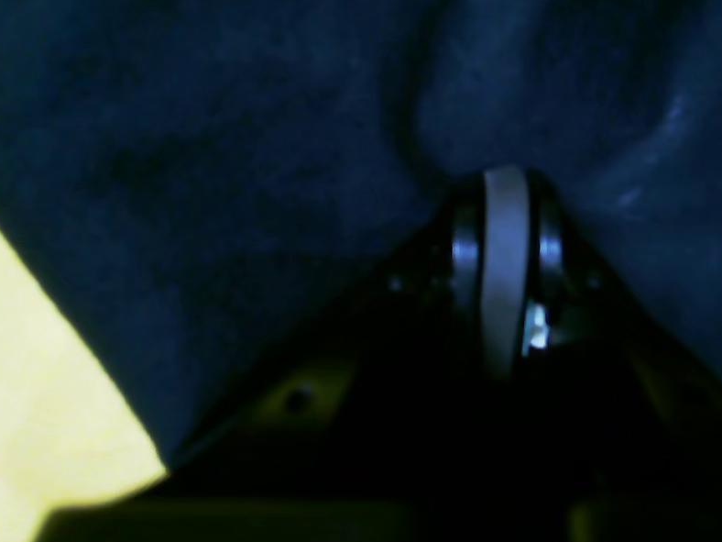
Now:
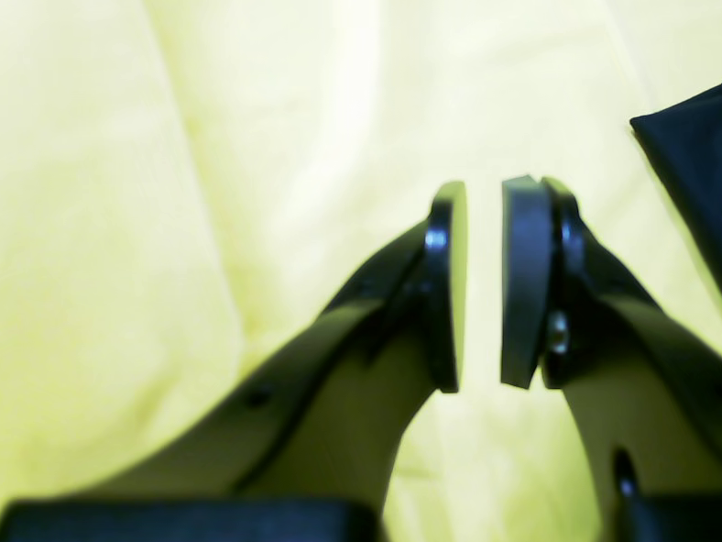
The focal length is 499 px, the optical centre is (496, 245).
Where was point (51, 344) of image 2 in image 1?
out of view
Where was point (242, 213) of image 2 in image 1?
out of view
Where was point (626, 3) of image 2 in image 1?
out of view
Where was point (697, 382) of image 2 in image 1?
on the gripper
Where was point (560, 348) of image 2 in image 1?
on the gripper
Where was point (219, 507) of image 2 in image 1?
on the gripper
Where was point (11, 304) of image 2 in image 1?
out of view
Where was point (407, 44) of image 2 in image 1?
out of view
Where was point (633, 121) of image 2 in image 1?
out of view
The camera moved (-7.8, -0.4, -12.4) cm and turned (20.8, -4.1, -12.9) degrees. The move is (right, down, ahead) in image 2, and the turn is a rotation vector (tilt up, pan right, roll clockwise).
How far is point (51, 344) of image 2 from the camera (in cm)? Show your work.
Same point in image 1: out of view, so can't triangulate
Estimated depth ≈ 17.6 cm
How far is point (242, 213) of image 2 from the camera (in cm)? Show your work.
Same point in image 1: out of view, so can't triangulate
Estimated depth ≈ 20.4 cm
